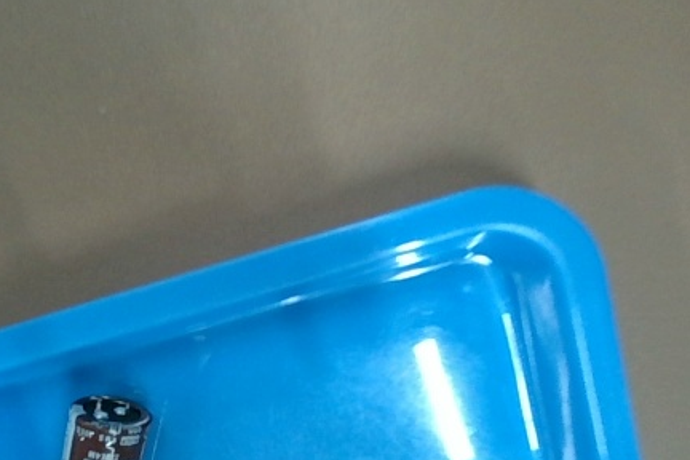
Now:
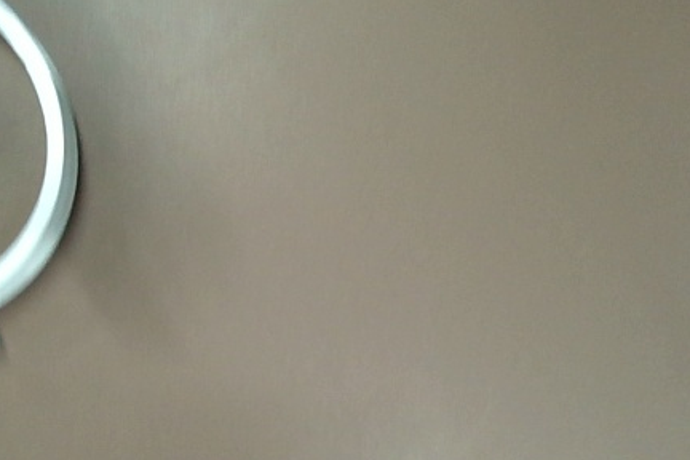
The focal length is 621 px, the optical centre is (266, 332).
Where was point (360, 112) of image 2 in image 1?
out of view
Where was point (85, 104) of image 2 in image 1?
out of view
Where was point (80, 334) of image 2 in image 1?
out of view
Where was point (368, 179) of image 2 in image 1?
out of view
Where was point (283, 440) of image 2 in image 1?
out of view
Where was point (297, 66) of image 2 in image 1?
out of view
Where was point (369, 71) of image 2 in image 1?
out of view
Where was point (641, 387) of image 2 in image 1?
out of view
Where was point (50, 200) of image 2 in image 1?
out of view
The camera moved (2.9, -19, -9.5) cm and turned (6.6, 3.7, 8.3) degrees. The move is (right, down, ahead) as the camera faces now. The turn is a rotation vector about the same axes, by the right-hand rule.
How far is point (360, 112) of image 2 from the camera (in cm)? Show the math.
Same point in image 1: out of view, so can't triangulate
Depth by eye ≈ 29.7 cm
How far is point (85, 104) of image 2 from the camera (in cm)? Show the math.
Same point in image 1: out of view, so can't triangulate
Depth by eye ≈ 29.3 cm
